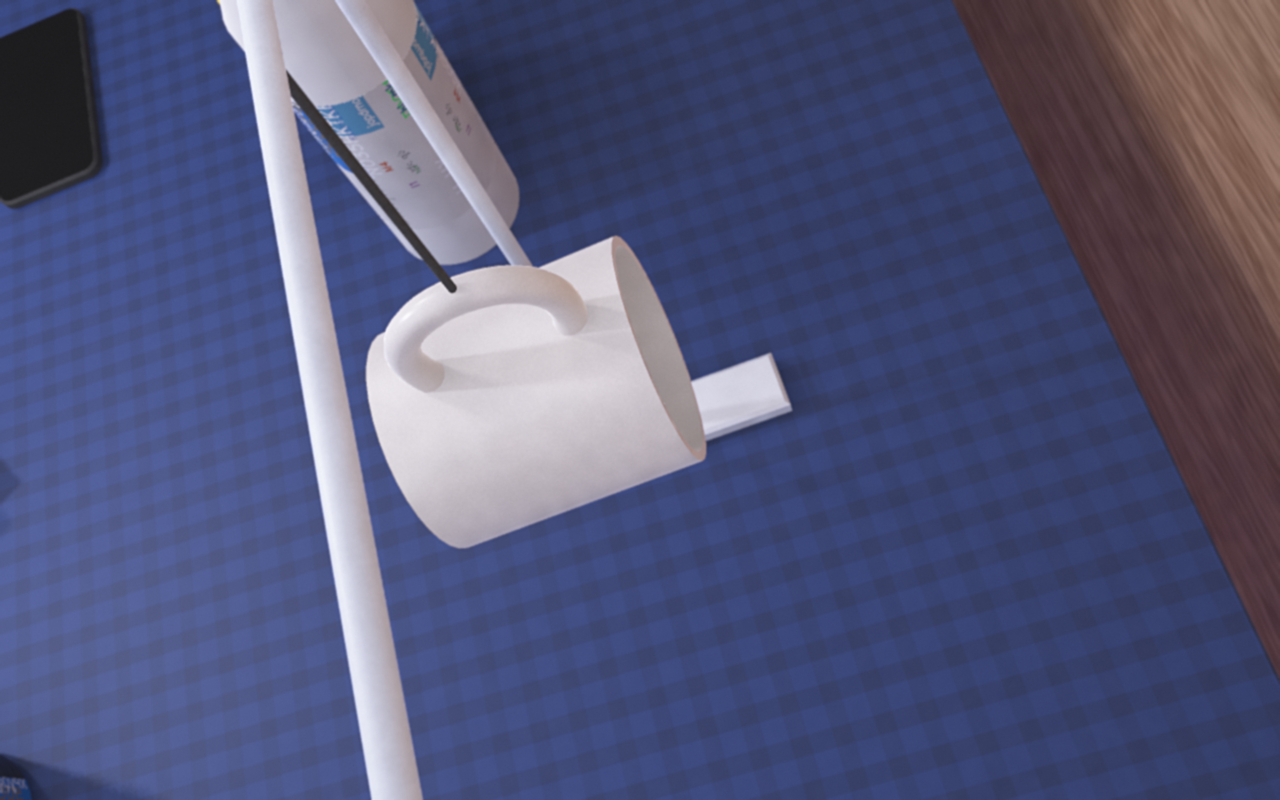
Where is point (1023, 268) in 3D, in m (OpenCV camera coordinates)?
(0.193, -0.066, 0.568)

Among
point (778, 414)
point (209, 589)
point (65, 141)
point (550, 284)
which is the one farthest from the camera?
point (65, 141)

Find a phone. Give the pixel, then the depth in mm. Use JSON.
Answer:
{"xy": [47, 109], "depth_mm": 750}

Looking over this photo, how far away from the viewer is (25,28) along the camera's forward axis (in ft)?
2.574

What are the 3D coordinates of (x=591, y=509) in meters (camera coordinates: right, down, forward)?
(-0.024, 0.055, 0.570)

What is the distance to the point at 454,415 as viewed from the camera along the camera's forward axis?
0.318 m

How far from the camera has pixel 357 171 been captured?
0.768ft

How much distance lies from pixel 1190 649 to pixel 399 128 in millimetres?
425

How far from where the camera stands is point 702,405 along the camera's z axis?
0.565 metres

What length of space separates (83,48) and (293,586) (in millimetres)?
427

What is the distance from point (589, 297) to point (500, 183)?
0.327 meters

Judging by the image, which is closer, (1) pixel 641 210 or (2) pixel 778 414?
(2) pixel 778 414

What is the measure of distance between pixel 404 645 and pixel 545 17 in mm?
387

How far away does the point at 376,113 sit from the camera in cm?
51.9

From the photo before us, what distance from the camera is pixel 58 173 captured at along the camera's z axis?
72.6cm

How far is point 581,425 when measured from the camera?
314 mm

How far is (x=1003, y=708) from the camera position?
0.494 metres

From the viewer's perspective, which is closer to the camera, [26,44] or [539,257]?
[539,257]
